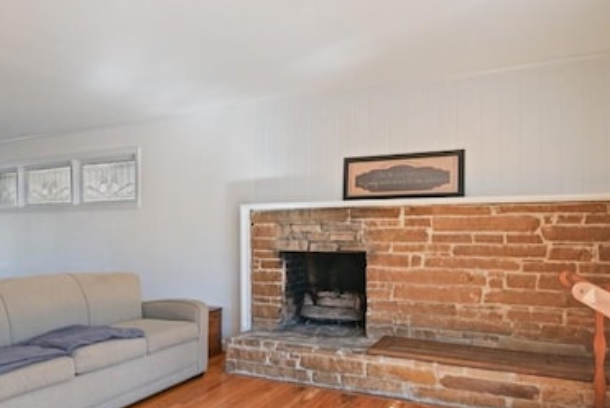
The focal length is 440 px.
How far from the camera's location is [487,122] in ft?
11.7

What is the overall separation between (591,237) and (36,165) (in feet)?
20.4

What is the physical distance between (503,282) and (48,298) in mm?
3345

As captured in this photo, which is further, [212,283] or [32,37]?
[212,283]

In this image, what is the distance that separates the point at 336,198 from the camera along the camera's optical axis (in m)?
4.05

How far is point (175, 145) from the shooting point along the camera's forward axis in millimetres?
4920

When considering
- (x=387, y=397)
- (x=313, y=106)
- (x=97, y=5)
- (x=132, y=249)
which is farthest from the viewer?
(x=132, y=249)

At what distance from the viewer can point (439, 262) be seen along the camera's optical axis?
3.47m

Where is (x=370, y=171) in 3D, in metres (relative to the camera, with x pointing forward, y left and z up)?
(3.91, -0.58, 0.27)

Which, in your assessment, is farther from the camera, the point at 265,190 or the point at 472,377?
the point at 265,190

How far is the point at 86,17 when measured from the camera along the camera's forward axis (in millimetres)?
2740

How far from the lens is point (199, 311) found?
12.0 feet

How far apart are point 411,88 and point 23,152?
5085 mm

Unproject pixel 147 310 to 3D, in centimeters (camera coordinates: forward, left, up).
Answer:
(384, 138, -94)

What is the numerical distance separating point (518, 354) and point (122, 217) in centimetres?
433

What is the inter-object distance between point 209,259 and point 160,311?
3.10 feet

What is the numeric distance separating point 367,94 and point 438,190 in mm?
1069

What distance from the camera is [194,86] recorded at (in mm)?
3975

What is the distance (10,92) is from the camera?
163 inches

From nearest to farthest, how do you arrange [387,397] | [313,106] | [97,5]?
[97,5] → [387,397] → [313,106]

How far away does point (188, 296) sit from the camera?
4.68m

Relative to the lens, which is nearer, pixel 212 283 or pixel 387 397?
pixel 387 397

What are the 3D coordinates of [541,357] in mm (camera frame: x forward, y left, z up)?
(3021, -1681, -1095)
